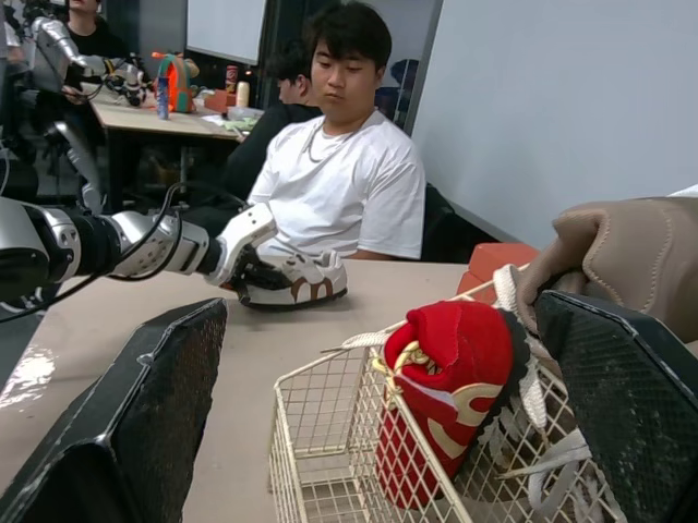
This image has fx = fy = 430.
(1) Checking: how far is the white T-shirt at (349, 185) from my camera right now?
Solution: 38.0 inches
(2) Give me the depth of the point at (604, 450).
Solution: 3.1 inches
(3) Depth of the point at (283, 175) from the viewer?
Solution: 41.4 inches
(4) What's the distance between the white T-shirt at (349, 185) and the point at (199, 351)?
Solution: 35.7 inches
